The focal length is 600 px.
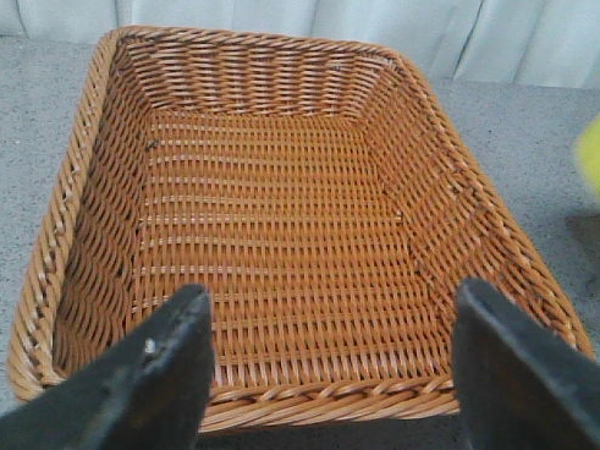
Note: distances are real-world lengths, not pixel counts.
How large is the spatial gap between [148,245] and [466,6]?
398mm

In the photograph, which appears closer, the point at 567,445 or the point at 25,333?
the point at 567,445

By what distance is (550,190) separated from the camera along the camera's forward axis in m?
0.495

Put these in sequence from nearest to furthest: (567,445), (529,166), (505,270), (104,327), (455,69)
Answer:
(567,445) < (104,327) < (505,270) < (529,166) < (455,69)

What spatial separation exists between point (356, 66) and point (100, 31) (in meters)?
0.239

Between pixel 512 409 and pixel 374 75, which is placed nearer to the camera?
pixel 512 409

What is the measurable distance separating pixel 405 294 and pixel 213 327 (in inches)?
4.51

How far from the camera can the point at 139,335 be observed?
88 mm

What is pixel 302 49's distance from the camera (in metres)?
0.474

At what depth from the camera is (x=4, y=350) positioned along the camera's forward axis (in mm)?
306

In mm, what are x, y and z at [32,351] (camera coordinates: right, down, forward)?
(-96, 45, 229)

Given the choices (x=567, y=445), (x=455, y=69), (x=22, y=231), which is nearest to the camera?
(x=567, y=445)

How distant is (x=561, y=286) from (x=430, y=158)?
12.3cm

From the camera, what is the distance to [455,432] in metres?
0.305

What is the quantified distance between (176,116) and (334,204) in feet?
0.487

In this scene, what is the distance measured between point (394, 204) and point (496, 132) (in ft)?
0.649

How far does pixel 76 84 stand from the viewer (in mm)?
503

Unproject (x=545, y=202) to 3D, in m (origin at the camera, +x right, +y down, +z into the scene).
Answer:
(0.198, -0.018, 0.479)

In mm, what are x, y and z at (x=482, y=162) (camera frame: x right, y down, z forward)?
(157, -54, 511)

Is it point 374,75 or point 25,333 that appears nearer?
point 25,333

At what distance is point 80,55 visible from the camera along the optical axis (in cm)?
54.1

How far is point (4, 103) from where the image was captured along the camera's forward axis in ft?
1.531

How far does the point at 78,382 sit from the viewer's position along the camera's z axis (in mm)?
76
